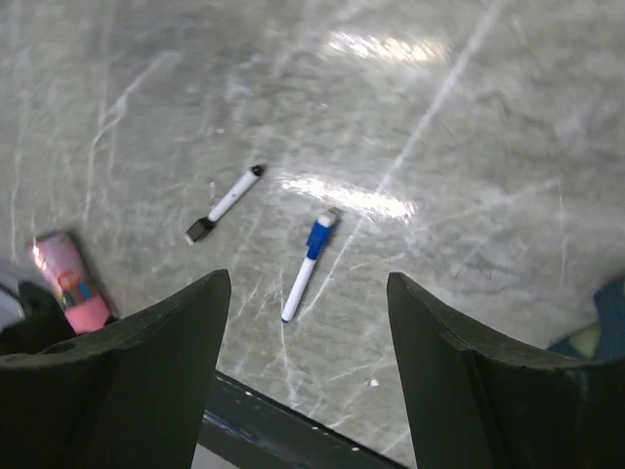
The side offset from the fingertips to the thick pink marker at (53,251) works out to 30 cm to the left.
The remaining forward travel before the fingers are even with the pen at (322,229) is 10 cm.
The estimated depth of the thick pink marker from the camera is 44 cm.
